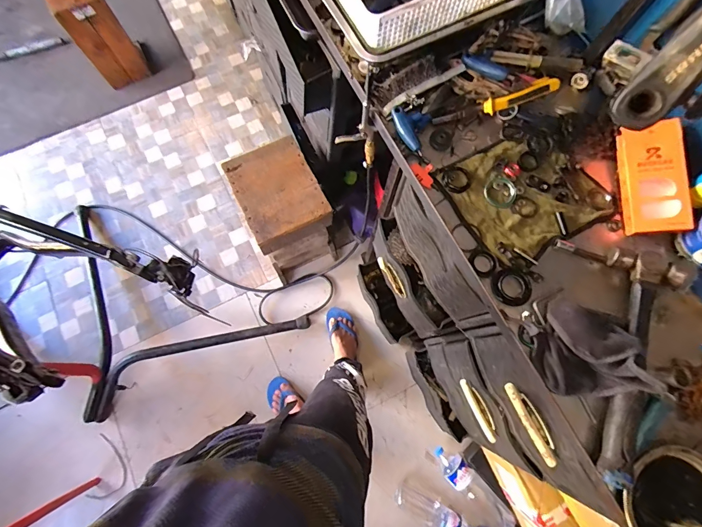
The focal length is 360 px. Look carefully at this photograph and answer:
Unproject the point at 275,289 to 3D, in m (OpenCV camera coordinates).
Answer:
(-0.299, 0.102, 1.403)

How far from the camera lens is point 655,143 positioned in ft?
1.910

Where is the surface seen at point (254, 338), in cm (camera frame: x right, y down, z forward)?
(-35.6, 27.5, 130.9)

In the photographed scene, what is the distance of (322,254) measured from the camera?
1401 mm

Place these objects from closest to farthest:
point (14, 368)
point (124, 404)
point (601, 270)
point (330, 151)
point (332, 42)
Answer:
1. point (14, 368)
2. point (601, 270)
3. point (332, 42)
4. point (330, 151)
5. point (124, 404)

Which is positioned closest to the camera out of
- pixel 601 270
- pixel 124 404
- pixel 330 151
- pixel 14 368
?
pixel 14 368

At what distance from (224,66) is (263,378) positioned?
54.15 inches

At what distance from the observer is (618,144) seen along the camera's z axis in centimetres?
61.8

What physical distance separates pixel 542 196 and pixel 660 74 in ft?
0.955

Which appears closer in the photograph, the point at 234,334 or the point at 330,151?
the point at 330,151

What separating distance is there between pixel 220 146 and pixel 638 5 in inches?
57.50

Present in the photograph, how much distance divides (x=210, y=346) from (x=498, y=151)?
1.120 meters

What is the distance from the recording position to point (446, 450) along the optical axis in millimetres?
1246

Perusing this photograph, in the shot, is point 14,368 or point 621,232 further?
point 621,232

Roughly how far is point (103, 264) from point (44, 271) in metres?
0.216

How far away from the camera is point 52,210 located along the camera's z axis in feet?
4.703

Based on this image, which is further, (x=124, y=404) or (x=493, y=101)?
(x=124, y=404)

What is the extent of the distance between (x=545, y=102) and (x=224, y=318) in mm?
1188

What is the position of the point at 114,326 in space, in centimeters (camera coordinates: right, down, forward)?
(-88.8, 23.4, 131.4)

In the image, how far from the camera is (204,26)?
5.437ft

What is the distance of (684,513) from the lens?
0.502 meters

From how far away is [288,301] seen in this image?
4.543ft

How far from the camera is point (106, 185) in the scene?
1.392m
